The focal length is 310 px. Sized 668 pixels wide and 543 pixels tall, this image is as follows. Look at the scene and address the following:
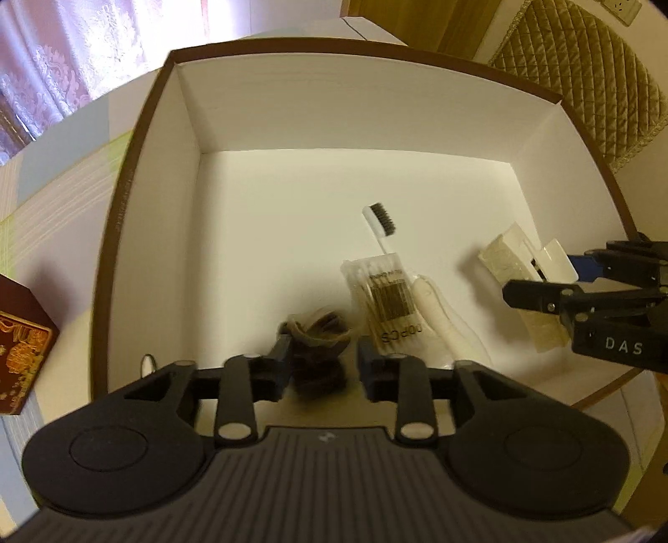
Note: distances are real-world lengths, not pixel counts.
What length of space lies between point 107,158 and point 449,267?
35.2 centimetres

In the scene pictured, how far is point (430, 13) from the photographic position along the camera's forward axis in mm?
464

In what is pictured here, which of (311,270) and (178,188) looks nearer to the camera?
(178,188)

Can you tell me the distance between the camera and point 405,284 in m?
0.209

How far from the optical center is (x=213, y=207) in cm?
24.4

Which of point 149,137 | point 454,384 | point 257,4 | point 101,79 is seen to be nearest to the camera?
point 454,384

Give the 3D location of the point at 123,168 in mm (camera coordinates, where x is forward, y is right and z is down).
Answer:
(120, -97, -47)

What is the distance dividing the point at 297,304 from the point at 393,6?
0.559 meters

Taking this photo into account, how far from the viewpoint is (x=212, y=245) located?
233mm

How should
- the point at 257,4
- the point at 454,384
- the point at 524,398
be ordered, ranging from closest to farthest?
the point at 524,398
the point at 454,384
the point at 257,4

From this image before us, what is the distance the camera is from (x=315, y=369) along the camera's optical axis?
190mm

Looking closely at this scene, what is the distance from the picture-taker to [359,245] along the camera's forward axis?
0.808ft

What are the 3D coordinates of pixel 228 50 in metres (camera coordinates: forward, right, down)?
(0.167, -0.067, -0.147)

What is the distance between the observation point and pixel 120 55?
777mm

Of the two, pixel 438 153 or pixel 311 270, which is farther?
pixel 438 153

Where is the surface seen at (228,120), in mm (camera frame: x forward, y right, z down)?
(229, -82, -121)

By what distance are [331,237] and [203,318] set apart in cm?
11.6

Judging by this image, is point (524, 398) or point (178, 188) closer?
point (524, 398)

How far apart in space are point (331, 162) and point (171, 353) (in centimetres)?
20.5

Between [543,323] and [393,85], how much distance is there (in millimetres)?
201

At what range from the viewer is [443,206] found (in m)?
0.270

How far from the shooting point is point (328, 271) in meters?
0.235

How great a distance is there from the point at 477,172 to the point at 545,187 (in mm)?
77
